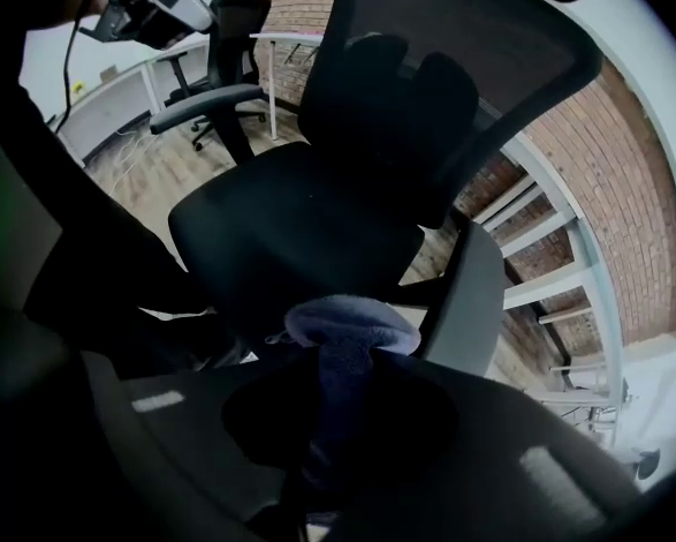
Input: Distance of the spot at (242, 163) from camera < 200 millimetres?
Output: no
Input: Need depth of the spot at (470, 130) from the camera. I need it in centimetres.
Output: Approximately 20.0 centimetres.
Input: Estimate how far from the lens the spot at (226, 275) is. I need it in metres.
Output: 0.283 metres or so.
